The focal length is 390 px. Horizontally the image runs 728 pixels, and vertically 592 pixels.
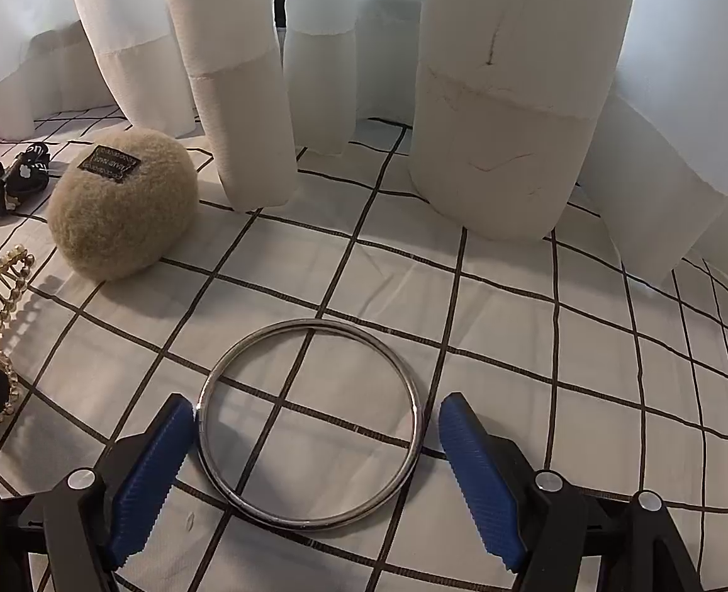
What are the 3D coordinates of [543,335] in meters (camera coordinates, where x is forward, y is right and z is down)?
(0.146, 0.074, 0.016)

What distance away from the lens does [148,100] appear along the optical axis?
189 millimetres

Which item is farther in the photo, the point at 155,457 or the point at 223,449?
the point at 223,449

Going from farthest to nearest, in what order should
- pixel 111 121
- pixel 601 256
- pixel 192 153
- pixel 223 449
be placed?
pixel 111 121, pixel 192 153, pixel 601 256, pixel 223 449

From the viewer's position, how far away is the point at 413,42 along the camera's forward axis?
192 millimetres

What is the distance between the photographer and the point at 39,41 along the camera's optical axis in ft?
0.667

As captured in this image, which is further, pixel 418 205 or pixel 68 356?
pixel 418 205

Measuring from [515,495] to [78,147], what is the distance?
31.4cm

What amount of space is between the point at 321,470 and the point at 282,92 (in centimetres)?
14.2

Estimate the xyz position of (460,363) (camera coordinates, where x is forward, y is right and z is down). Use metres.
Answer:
(0.135, 0.035, 0.024)

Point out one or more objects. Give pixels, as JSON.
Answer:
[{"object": "silver bangle", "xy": [309, 425]}]

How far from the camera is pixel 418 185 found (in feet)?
0.623

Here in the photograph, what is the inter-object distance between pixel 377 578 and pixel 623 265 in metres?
0.192

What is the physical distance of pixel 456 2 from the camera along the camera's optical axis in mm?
108

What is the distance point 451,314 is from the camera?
0.148m

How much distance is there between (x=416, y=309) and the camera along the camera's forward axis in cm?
14.8

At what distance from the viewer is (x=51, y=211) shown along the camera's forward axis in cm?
11.7

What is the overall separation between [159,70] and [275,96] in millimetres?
107
